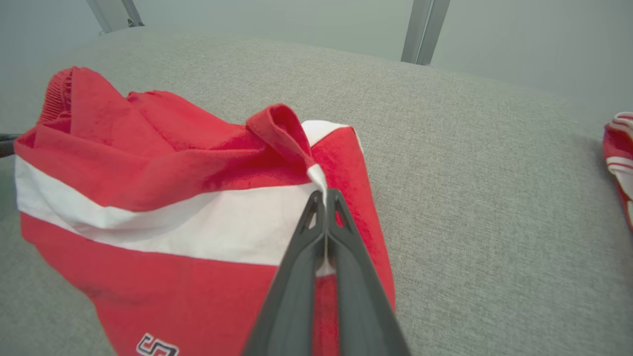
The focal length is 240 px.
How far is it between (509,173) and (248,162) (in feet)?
0.648

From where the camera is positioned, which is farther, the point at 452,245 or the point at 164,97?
the point at 164,97

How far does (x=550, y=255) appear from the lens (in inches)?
5.74

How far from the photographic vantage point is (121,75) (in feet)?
1.008

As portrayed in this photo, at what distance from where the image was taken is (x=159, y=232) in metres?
0.149

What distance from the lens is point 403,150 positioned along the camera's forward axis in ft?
0.665

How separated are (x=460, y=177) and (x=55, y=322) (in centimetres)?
29.1

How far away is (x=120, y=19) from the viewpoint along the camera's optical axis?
0.723 meters

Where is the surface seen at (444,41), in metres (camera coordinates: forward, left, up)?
(0.498, -0.273, 0.286)

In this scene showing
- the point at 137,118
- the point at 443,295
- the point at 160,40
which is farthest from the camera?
the point at 160,40

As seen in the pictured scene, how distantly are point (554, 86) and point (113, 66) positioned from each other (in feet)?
2.539

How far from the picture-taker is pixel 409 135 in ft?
0.703

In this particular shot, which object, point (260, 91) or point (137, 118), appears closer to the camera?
point (137, 118)

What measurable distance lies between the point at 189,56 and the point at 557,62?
64.8 cm

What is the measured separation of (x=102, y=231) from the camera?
14.6cm

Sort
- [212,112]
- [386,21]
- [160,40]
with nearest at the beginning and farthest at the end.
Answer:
[212,112]
[160,40]
[386,21]

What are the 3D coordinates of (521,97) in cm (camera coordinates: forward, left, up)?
(24.9, -22.0, 8.5)

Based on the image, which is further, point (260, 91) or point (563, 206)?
point (260, 91)

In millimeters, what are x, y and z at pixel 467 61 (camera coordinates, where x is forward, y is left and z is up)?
(504, -325, 249)

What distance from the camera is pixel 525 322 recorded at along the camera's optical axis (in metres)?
0.126

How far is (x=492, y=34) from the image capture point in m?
0.452

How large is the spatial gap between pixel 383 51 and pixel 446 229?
0.527 metres

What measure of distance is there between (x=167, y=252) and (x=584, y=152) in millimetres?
336
